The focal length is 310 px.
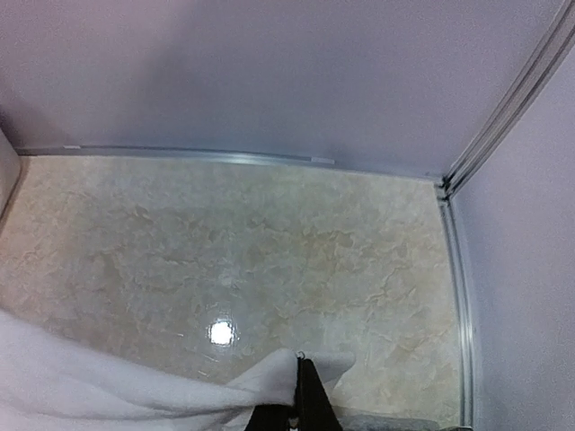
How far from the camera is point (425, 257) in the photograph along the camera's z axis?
46.4cm

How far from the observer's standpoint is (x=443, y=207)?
52.7 centimetres

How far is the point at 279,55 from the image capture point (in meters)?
0.364

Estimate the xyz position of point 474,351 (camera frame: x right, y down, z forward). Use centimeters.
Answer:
(31.0, 22.9, 41.2)

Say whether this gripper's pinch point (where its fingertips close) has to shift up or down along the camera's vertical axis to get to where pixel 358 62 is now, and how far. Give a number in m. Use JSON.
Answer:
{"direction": "up", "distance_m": 0.254}

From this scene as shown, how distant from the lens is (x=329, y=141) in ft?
1.664

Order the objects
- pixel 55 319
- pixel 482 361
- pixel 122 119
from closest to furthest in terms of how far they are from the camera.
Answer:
pixel 55 319 < pixel 482 361 < pixel 122 119

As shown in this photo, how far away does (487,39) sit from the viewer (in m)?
0.299

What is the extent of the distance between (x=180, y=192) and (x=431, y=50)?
0.435 m

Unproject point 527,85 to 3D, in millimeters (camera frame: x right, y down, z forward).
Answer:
(355, -191, 331)

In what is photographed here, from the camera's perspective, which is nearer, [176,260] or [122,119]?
[176,260]

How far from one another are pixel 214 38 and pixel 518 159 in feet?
1.570

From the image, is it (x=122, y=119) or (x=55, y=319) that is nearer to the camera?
(x=55, y=319)

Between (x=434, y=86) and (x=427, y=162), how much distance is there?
180 mm

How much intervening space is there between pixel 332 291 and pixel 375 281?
0.226 ft

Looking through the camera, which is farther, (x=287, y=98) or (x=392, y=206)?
(x=392, y=206)

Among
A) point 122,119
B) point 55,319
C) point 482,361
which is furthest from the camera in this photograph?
point 122,119

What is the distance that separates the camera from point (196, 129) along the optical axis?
1.616ft

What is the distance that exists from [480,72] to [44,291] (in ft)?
2.452

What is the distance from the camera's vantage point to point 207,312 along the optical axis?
398 millimetres

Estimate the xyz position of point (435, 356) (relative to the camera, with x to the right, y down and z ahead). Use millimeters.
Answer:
(218, 211, 388)

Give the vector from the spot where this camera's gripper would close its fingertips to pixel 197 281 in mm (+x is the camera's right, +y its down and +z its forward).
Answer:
(-132, 43, 325)

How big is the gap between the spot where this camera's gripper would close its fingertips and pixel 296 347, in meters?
0.318

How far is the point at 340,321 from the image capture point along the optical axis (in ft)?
1.336

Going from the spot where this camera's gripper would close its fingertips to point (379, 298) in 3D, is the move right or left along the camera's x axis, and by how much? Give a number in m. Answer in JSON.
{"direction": "right", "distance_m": 0.132}

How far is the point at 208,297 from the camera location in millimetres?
409

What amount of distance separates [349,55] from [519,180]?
320mm
